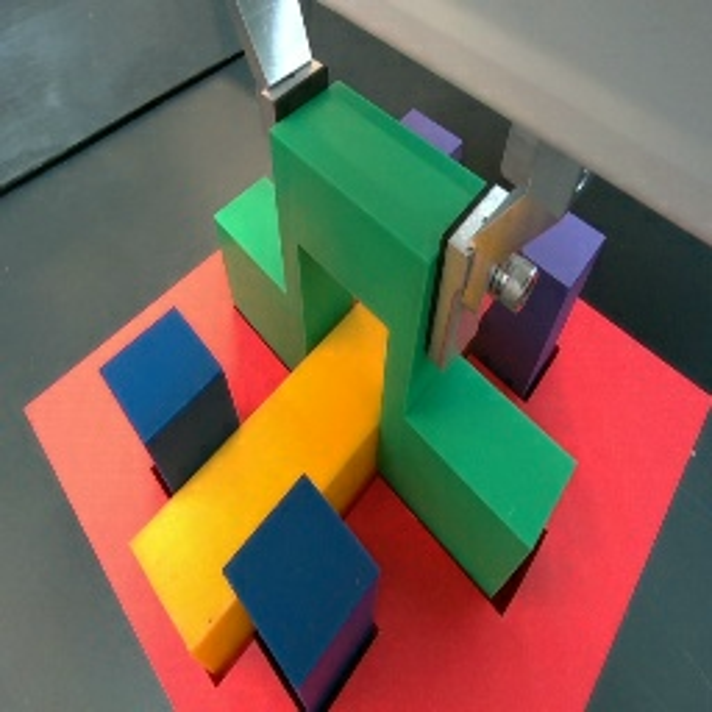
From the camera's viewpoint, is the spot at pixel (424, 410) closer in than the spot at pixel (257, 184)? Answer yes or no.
Yes.

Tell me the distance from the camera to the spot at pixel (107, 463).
The distance between the lens and the spot at pixel (107, 463) is 187 mm.

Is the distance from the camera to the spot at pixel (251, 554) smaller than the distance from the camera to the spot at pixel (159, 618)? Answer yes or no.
Yes.

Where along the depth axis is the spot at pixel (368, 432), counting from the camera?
From where the picture was taken, the spot at pixel (368, 432) is about 161 mm away.

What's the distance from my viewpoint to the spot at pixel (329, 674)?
The camera's distance to the spot at pixel (329, 674) comes out to 128 mm.

